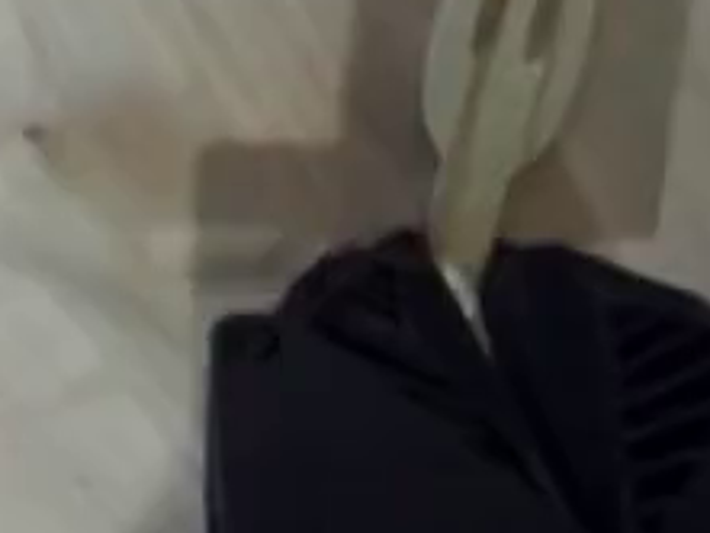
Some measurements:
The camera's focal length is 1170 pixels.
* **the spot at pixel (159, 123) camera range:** 0.20 m.
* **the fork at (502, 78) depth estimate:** 0.20 m.
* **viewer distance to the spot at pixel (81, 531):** 0.23 m.
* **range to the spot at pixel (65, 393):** 0.22 m.
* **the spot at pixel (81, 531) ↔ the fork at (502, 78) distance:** 0.12 m.
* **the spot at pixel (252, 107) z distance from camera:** 0.20 m.
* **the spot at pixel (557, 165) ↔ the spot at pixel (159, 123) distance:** 0.07 m.
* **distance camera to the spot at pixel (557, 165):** 0.21 m.
